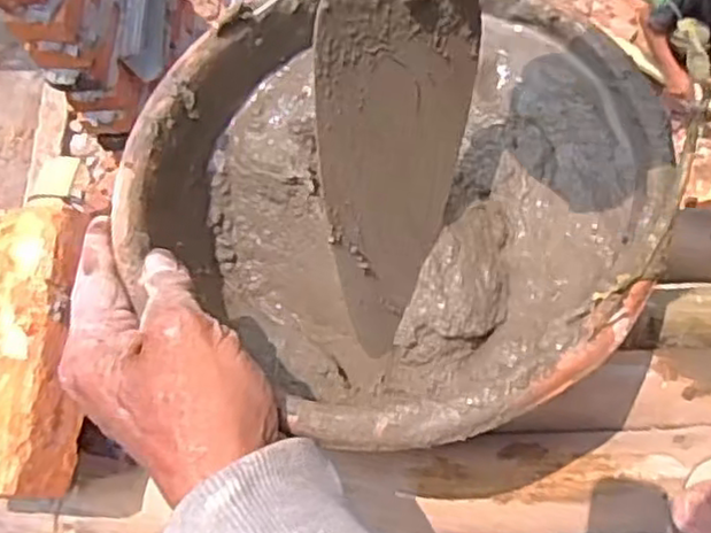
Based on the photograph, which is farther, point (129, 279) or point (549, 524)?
point (549, 524)

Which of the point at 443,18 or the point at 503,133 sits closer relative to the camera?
the point at 443,18

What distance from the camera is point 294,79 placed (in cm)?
45.9

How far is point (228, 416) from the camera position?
0.299 metres

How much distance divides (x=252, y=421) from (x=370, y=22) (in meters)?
0.160

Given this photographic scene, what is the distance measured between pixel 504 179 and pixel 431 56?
0.360 feet

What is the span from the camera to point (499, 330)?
36.5 cm

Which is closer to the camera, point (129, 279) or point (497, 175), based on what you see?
point (129, 279)

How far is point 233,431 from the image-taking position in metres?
0.298

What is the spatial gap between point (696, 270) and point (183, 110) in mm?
396

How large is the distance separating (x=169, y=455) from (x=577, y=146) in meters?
0.254

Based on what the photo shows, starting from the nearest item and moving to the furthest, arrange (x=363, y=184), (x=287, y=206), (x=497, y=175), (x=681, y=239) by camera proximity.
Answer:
1. (x=363, y=184)
2. (x=497, y=175)
3. (x=287, y=206)
4. (x=681, y=239)

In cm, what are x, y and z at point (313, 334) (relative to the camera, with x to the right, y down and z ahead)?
(-2.4, 4.0, 45.6)

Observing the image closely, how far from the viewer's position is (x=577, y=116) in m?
0.408

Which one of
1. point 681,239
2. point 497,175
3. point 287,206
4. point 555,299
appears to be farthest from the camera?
point 681,239

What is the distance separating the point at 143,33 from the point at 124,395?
1.169 m

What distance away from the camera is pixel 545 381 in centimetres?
32.3

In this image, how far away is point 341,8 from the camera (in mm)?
279

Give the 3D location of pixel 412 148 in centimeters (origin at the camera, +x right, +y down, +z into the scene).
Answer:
(2.5, -5.2, 33.4)

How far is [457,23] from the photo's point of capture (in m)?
0.325

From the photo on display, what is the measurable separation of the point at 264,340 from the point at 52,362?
11.2 cm

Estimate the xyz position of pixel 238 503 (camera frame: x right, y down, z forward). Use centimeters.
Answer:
(-4.1, 8.4, 28.1)

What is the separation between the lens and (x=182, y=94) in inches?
16.42
